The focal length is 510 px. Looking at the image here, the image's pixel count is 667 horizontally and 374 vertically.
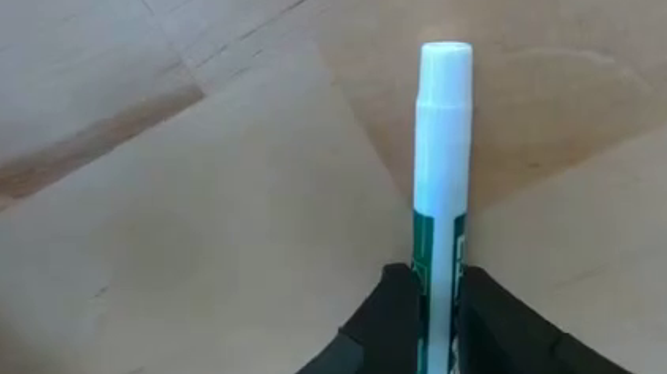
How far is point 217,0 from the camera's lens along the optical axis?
8.7cm

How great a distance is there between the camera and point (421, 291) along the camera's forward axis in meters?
0.09

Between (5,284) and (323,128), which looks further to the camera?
(5,284)

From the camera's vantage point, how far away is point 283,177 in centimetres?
9.8

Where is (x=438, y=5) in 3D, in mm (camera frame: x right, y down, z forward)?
(17, -30, 83)

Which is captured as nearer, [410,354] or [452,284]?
[410,354]

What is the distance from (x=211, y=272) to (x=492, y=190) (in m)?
0.06

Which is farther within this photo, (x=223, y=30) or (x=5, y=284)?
(x=5, y=284)

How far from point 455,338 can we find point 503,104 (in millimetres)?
48

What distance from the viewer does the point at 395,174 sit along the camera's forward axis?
0.10 meters

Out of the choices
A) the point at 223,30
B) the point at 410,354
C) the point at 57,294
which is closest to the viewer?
the point at 410,354

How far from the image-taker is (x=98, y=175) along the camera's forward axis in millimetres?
102

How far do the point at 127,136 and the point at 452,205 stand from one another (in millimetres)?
61

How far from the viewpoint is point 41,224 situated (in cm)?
10.8

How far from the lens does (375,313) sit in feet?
0.26

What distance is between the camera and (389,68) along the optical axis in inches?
3.46

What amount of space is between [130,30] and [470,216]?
2.69 inches

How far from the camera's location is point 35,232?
0.11m

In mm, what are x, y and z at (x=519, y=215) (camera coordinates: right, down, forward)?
(36, 6, 96)

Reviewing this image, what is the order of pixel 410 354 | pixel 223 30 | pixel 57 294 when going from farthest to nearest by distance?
pixel 57 294
pixel 223 30
pixel 410 354

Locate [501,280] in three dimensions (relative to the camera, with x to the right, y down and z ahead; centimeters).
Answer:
(3.5, 1.9, 10.3)

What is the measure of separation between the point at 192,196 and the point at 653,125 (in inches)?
3.42

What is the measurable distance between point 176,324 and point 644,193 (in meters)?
0.10
